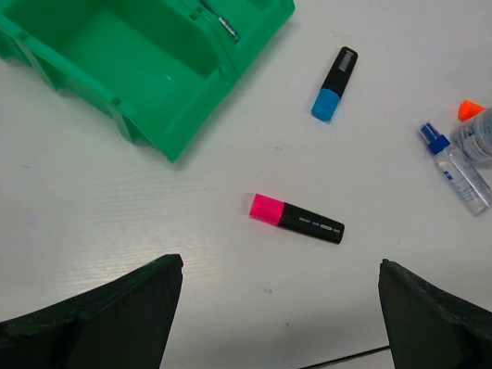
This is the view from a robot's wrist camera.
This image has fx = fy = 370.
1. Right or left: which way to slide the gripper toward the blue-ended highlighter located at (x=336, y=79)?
The answer is right.
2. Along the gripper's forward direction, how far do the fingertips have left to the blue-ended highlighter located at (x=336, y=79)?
About 33.1 cm.
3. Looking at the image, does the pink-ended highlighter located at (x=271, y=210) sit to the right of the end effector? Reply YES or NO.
NO
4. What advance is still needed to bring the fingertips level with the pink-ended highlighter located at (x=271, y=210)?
About 17.3 cm along the axis.
